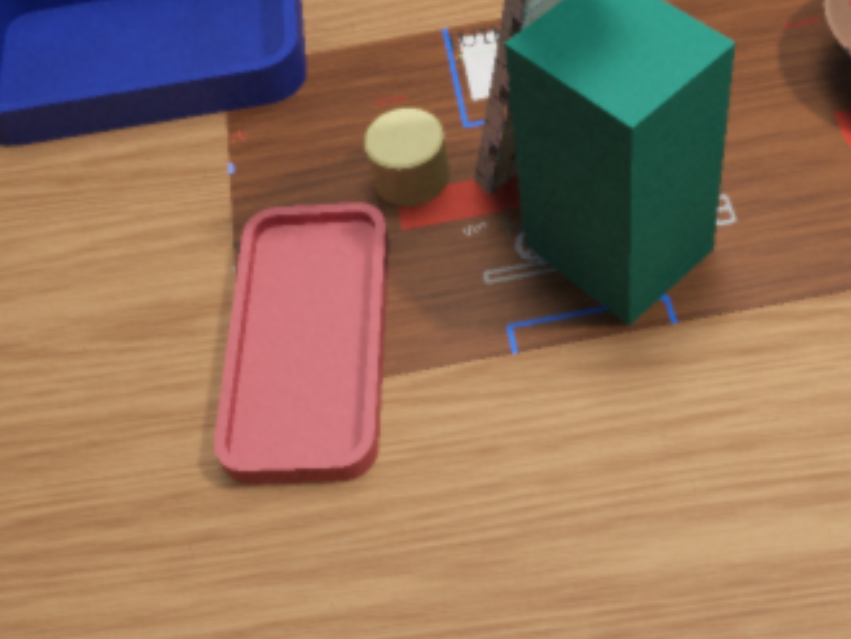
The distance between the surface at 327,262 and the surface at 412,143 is 2.9 inches.
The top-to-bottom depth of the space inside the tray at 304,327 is 0.3 inches.
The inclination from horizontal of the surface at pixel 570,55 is 0 degrees.
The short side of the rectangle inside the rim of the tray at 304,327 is 2.4 inches.
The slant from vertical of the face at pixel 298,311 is 90 degrees.
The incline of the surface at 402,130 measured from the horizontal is 0 degrees.
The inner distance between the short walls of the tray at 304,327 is 5.3 inches.
